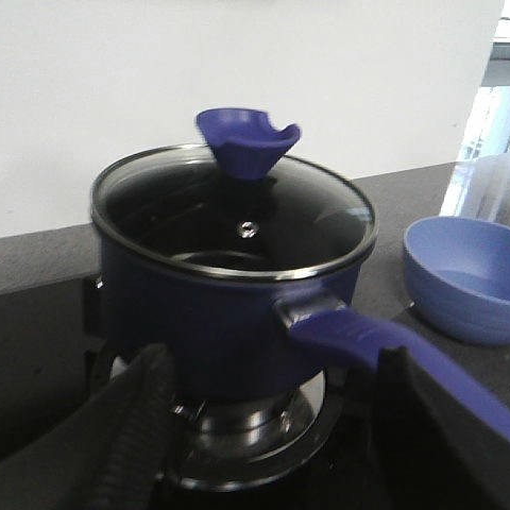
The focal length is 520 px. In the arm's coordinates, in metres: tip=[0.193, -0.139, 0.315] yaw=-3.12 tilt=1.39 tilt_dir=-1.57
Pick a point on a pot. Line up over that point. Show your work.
Pot: pixel (215, 330)
Spot straight below the gripper: below the image
Error right in the image ≈ -0.019 m
Error up in the image ≈ 0.112 m
Image right, in the arm's axes = (cos(yaw), sin(yaw)) = (cos(-3.12), sin(-3.12)) = (-1.000, -0.022)
Image up, in the arm's axes = (-sin(yaw), cos(yaw)) = (0.022, -1.000)
Move = error right · image right + error up · image up = -0.019 · (-1.000, -0.022) + 0.112 · (0.022, -1.000) = (0.021, -0.112) m
Goal = tip + move = (0.193, -0.139) + (0.021, -0.112) = (0.214, -0.251) m
Length of the move = √(0.021² + (-0.112)²) = 0.114 m
Already lined up (within 0.02 m)? 0.114 ≥ 0.02, so no
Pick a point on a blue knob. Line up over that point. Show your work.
Blue knob: pixel (248, 143)
Spot straight below the gripper: below the image
Error right in the image ≈ -0.012 m
Error up in the image ≈ 0.176 m
Image right, in the arm's axes = (cos(yaw), sin(yaw)) = (cos(-3.12), sin(-3.12)) = (-1.000, -0.022)
Image up, in the arm's axes = (-sin(yaw), cos(yaw)) = (0.022, -1.000)
Move = error right · image right + error up · image up = -0.012 · (-1.000, -0.022) + 0.176 · (0.022, -1.000) = (0.016, -0.176) m
Goal = tip + move = (0.193, -0.139) + (0.016, -0.176) = (0.209, -0.315) m
Length of the move = √(0.016² + (-0.176)²) = 0.177 m
Already lined up (within 0.02 m)? 0.177 ≥ 0.02, so no
